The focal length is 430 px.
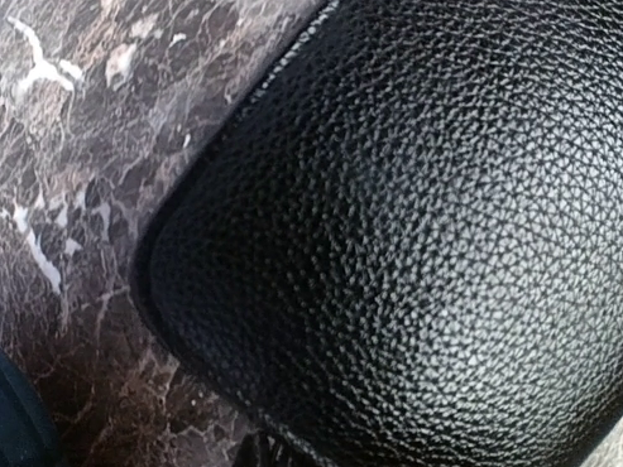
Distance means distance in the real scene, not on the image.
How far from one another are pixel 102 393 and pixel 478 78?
0.450 feet

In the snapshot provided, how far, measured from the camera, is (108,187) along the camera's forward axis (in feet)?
0.409

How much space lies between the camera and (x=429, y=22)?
8.6 cm

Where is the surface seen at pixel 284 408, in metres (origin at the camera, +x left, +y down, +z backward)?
(0.005, 0.038, -0.089)

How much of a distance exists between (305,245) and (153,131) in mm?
66

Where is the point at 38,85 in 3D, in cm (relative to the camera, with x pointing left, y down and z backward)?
(10.3, -5.7, -13.5)

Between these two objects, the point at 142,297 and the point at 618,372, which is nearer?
the point at 618,372

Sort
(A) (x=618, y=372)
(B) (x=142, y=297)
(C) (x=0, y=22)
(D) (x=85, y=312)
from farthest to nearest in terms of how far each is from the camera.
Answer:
(C) (x=0, y=22), (D) (x=85, y=312), (B) (x=142, y=297), (A) (x=618, y=372)

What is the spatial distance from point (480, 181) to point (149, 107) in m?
0.098

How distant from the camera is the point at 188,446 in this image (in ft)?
0.376

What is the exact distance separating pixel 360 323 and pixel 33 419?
0.304 ft

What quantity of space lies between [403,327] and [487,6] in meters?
0.073

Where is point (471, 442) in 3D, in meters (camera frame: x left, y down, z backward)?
(-0.034, 0.044, -0.080)

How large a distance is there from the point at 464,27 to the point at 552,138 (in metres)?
0.031

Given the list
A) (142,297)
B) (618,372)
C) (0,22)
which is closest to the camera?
(618,372)

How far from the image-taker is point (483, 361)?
81 millimetres

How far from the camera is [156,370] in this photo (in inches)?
4.64

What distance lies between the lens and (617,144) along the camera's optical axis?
78mm

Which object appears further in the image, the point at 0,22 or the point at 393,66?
the point at 0,22

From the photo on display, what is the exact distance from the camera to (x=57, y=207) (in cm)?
12.9

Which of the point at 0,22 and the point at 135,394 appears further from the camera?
the point at 0,22

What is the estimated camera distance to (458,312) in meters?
0.083

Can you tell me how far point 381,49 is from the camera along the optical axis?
88 mm
